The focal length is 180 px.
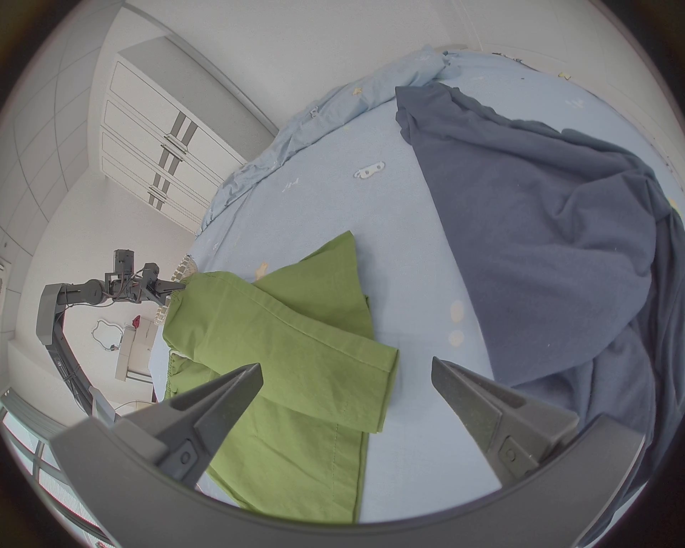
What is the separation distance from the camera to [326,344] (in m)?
0.133

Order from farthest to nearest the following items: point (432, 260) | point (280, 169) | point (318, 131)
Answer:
1. point (280, 169)
2. point (318, 131)
3. point (432, 260)

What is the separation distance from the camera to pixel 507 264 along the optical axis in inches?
3.94

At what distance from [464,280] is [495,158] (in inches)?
5.57

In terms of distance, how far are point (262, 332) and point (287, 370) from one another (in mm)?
53

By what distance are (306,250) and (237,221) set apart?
450 millimetres

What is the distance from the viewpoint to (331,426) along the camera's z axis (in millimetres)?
123

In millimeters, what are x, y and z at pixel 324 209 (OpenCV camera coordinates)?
(-26, -99, 275)

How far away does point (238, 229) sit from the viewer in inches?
19.51

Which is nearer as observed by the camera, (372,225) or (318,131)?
(372,225)

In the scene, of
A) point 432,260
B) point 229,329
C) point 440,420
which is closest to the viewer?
point 440,420

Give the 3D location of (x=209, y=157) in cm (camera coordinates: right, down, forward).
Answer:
(-100.4, -88.9, 107.6)

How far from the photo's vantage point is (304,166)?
0.427 m

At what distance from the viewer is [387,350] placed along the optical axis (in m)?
0.114

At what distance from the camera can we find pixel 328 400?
0.361 feet

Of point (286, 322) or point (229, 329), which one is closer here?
point (286, 322)

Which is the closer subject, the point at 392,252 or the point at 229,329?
the point at 392,252

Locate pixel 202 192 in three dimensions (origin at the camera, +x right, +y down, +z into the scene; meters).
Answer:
(-1.310, -0.764, 1.394)

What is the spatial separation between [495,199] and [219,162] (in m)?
1.669

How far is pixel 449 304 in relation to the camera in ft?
0.407

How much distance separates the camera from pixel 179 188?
52.13 inches

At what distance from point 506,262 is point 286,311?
0.605ft

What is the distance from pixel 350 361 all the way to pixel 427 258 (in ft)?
0.345
